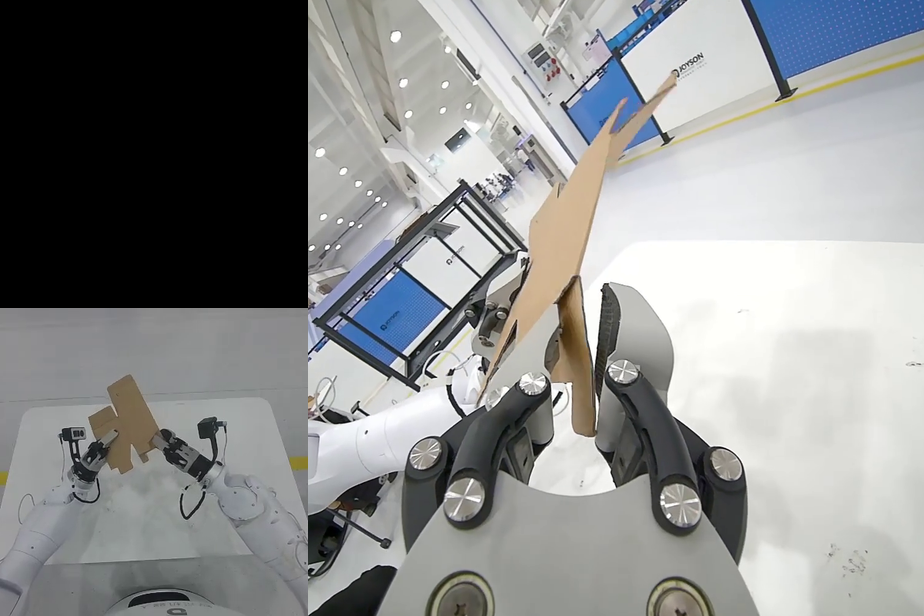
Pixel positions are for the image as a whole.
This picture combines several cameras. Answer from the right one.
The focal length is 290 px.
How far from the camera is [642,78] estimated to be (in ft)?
9.154

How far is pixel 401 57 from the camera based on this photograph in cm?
335.8

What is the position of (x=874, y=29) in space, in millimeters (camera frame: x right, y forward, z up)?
(1542, 1536, 1627)

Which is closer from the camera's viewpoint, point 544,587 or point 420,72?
point 544,587

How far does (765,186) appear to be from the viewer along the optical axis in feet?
5.662

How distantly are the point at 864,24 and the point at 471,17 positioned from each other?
12.083ft

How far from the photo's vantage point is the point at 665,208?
7.563ft

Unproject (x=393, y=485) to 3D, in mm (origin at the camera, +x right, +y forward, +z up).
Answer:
(-1462, 1744, -1175)

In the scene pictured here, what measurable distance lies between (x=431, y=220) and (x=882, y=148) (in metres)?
2.070

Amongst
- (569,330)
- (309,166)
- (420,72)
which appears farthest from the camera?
(420,72)

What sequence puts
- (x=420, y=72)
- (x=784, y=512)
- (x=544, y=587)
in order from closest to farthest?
(x=544, y=587) < (x=784, y=512) < (x=420, y=72)

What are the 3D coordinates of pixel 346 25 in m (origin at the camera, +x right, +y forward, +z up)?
(-2.967, 2.476, 3.136)

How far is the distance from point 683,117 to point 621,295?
3.517 meters

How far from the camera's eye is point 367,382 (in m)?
3.266

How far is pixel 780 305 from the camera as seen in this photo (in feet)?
1.196

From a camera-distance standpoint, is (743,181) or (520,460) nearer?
(520,460)

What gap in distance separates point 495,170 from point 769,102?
4.144 meters

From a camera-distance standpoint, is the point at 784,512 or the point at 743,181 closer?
the point at 784,512

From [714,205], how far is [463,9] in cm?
355.4

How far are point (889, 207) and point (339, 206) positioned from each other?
6.475 meters

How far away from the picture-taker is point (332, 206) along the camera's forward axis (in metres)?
4.039

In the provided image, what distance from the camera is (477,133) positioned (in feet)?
14.796

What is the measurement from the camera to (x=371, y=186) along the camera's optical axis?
14.197 feet
